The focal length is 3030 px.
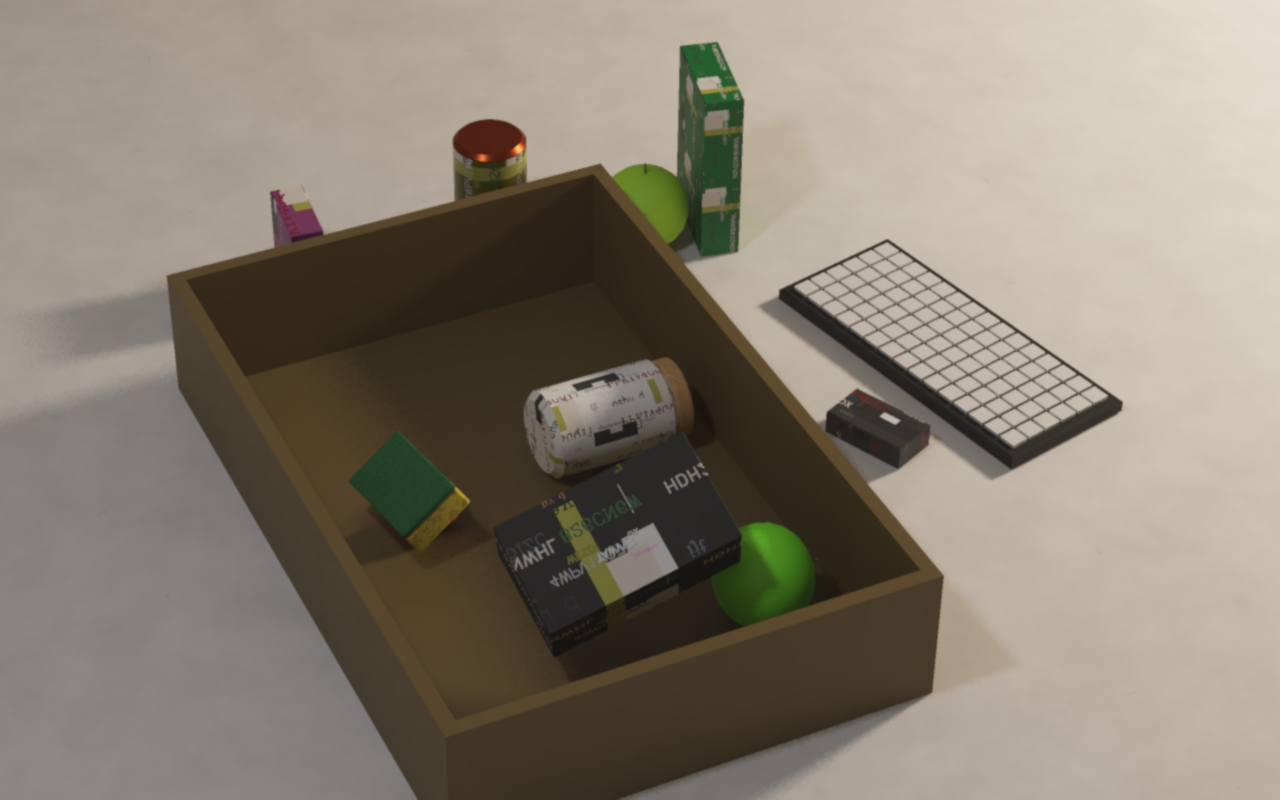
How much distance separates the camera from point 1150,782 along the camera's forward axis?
2247 millimetres

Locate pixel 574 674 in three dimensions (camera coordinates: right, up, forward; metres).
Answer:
(-0.050, -0.211, 2.326)

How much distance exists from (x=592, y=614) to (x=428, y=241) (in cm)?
49.6

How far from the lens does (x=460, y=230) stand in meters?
2.623

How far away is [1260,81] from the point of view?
3008 mm

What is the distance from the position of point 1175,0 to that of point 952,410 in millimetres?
758

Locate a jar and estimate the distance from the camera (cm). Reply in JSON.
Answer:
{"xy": [607, 416], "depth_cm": 247.4}

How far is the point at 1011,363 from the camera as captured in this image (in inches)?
102.99

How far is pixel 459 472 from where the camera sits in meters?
2.514

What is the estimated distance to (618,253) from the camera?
2649mm

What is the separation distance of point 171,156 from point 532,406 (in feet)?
1.906

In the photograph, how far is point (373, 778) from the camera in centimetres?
224.0

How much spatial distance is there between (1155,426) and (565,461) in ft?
1.679

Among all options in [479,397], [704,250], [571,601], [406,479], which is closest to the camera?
[571,601]

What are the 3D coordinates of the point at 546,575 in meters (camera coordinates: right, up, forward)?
(-0.069, -0.130, 2.249)

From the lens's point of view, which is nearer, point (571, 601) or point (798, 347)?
point (571, 601)

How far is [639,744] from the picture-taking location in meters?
2.202

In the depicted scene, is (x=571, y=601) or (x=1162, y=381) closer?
(x=571, y=601)
